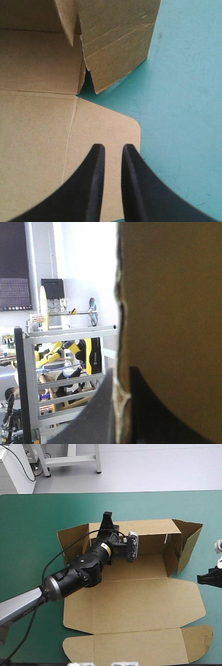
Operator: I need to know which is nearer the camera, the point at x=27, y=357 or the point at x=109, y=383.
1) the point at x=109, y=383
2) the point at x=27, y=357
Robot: 1) the point at x=109, y=383
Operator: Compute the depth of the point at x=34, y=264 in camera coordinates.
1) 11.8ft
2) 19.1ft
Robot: 2) 19.1ft
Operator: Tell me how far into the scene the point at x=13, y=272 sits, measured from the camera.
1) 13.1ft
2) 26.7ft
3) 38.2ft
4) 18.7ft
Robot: 4) 18.7ft
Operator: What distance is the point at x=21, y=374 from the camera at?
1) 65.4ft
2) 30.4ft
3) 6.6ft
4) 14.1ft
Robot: 3) 6.6ft
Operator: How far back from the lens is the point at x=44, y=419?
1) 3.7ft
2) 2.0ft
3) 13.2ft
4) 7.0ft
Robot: 4) 7.0ft
